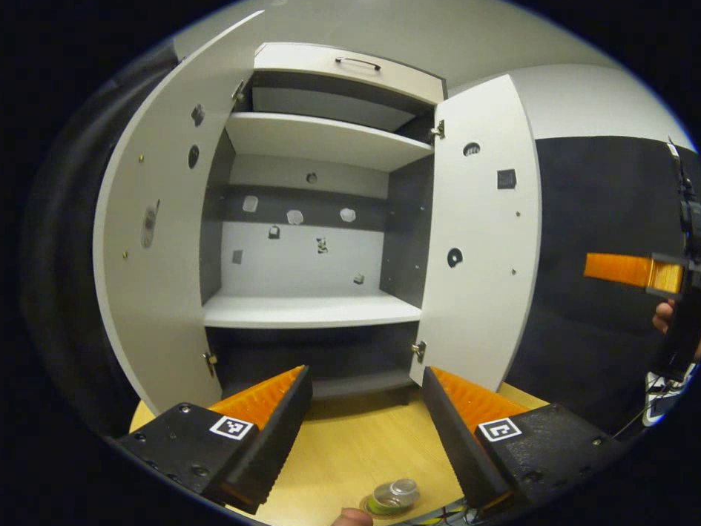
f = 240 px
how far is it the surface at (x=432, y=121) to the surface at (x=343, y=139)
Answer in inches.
Approximately 9.4 in.
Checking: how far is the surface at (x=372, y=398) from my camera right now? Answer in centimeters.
Approximately 57.1 cm.
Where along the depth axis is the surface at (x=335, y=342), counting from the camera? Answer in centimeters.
Approximately 69.7 cm.
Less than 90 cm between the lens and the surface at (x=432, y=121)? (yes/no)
Yes.
